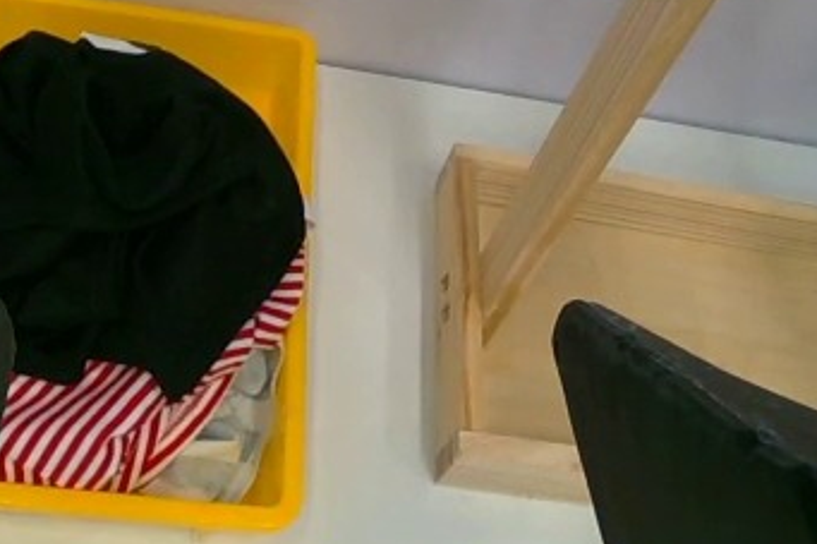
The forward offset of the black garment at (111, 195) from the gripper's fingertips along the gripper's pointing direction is 0.209 metres.
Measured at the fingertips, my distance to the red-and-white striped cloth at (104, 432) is 0.345 metres.
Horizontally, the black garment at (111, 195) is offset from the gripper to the left.
